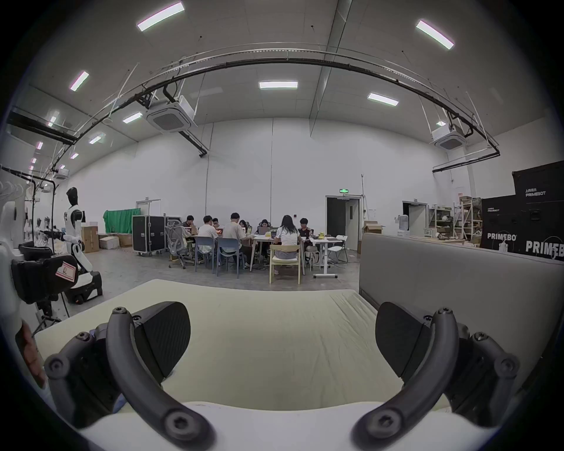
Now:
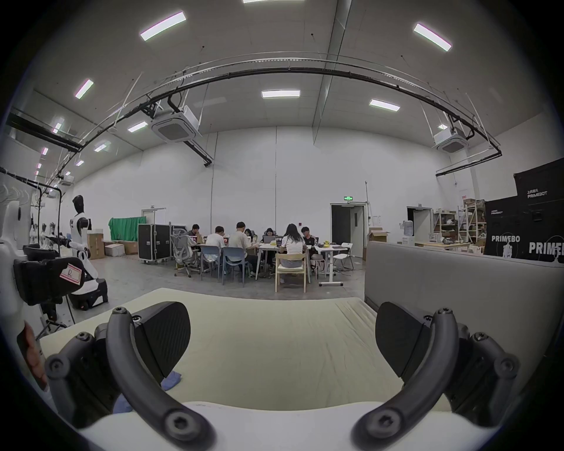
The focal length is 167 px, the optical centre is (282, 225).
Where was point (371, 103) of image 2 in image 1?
[369, 97]
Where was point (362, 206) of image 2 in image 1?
[357, 199]
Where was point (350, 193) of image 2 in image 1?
[346, 186]
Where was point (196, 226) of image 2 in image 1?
[190, 218]
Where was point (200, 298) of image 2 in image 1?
[195, 290]
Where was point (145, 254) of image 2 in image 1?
[140, 246]
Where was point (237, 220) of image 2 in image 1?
[231, 210]
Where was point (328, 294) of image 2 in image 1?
[323, 286]
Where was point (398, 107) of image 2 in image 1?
[397, 102]
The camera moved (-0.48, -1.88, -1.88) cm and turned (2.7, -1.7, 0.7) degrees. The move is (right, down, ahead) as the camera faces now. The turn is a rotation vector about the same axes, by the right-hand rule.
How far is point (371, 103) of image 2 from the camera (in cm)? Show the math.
In image 1: (369, 97)
Lens distortion: too large to triangulate
Depth: about 424.0 cm
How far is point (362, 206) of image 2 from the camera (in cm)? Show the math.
In image 1: (357, 199)
Lens distortion: too large to triangulate
Depth: about 615.0 cm
